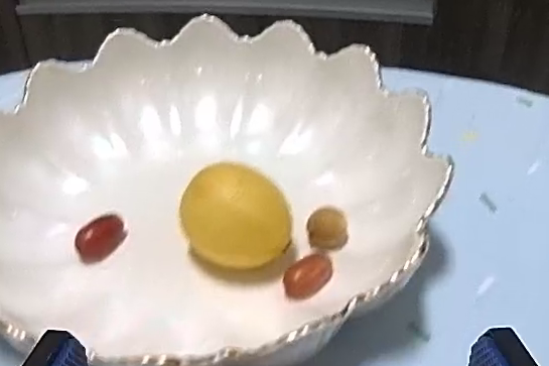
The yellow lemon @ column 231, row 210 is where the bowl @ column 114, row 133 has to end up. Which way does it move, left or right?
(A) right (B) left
A
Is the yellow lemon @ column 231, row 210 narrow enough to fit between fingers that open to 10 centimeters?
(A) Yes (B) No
A
